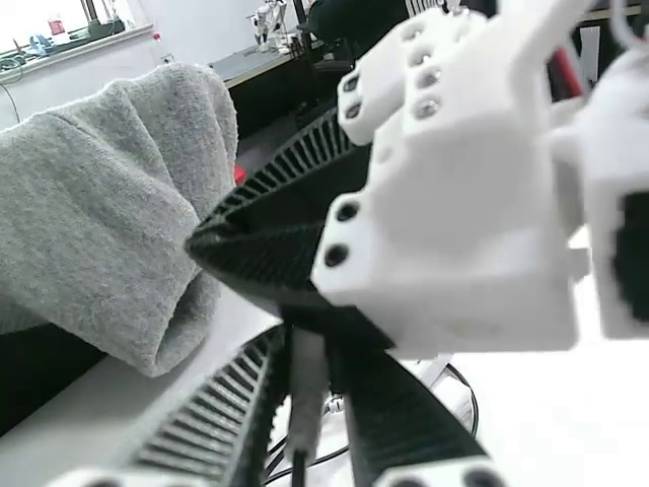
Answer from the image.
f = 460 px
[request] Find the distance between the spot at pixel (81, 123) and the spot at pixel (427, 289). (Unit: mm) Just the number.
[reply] 340
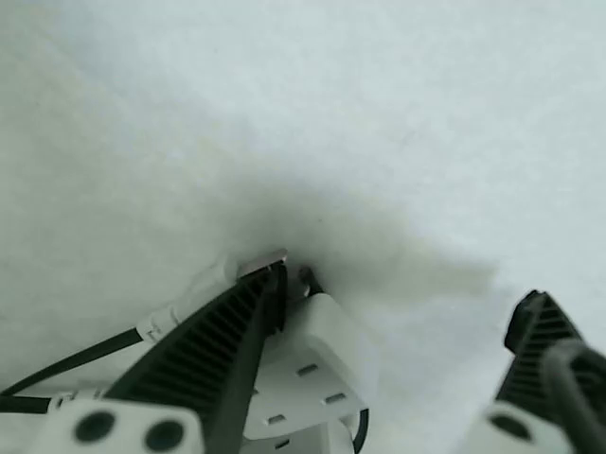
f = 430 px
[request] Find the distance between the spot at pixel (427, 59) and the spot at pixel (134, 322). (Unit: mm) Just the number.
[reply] 140
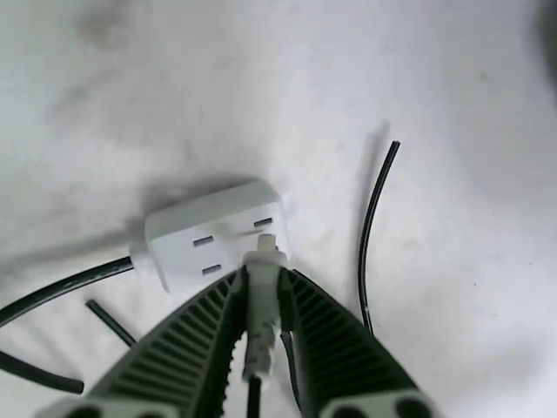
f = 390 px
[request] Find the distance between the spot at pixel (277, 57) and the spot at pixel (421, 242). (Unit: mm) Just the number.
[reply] 120
